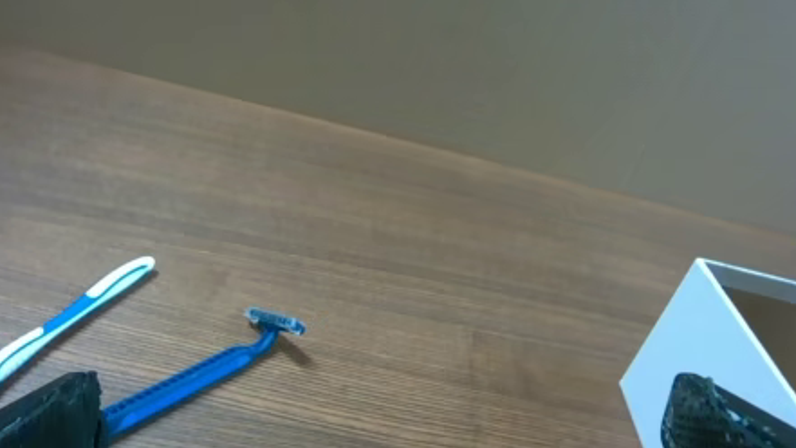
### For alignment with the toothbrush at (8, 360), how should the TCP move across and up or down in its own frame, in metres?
0.179 metres to the left and 0.118 metres down

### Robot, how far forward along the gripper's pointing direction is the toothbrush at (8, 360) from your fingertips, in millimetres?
About 141 millimetres

